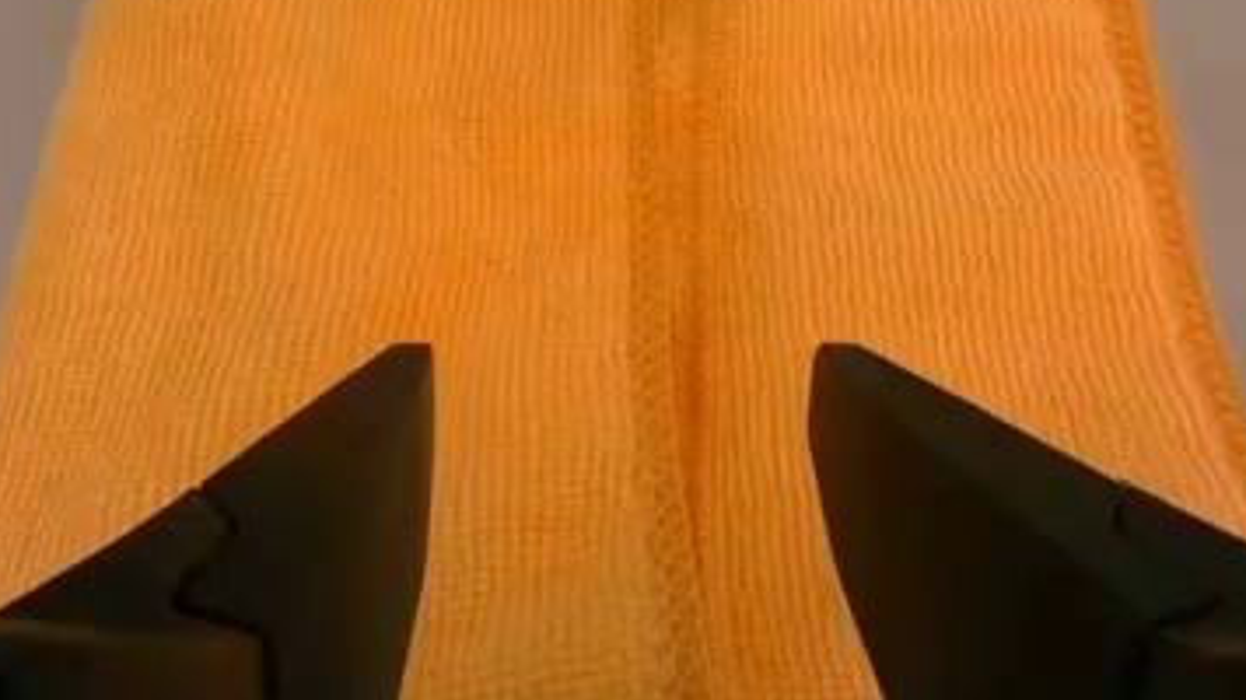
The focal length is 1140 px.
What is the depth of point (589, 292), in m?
0.180
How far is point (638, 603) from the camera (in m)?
0.155
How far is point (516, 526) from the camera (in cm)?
16.3
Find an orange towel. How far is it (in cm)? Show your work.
Position in the image: (607, 78)
Edges: (34, 213), (1195, 268)
Size in the image = sqrt((1195 - 34)^2 + (268 - 213)^2) = 1162 px
Physical size: about 19.2 cm
Distance from the camera = focal length * physical size / size in the image = 1140 * 19.2 / 1162 = 18.8 cm
